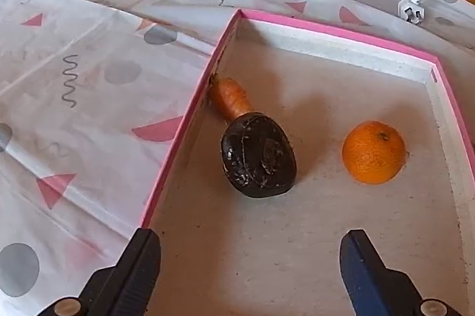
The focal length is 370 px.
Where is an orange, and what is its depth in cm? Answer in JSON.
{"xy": [372, 149], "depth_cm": 20.2}
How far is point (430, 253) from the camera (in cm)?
19.3
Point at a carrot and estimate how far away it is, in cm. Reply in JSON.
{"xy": [227, 93], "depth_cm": 23.7}
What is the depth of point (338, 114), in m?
0.265
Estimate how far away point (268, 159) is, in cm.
19.7
